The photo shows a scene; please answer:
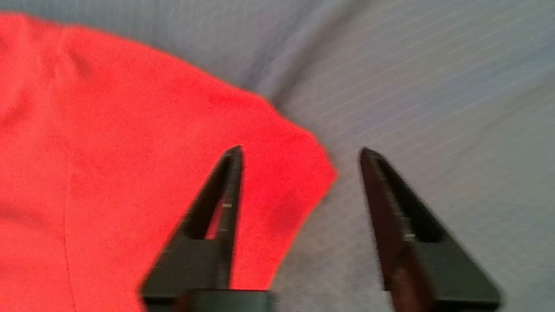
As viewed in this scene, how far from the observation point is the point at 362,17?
144 millimetres

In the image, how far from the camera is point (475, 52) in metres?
0.146

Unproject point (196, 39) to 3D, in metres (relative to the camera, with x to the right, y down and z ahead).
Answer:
(-0.044, -0.062, 0.146)

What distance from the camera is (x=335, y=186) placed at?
16.1 centimetres

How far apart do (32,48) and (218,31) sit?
0.098 meters

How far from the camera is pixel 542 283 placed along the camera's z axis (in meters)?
0.148

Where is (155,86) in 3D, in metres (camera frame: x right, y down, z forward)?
(-0.068, -0.039, 0.151)

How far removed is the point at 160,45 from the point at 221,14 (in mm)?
36

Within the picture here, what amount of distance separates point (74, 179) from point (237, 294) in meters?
0.146

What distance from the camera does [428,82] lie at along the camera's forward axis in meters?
0.147

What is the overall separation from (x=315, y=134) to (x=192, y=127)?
6.9 cm

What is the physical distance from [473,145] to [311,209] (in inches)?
3.70

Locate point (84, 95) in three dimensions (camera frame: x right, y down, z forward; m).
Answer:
(-0.105, -0.033, 0.149)

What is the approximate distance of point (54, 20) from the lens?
147 millimetres

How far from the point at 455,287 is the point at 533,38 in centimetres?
15.8

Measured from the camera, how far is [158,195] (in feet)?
0.503

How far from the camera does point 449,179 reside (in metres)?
0.156

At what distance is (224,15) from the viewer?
146mm
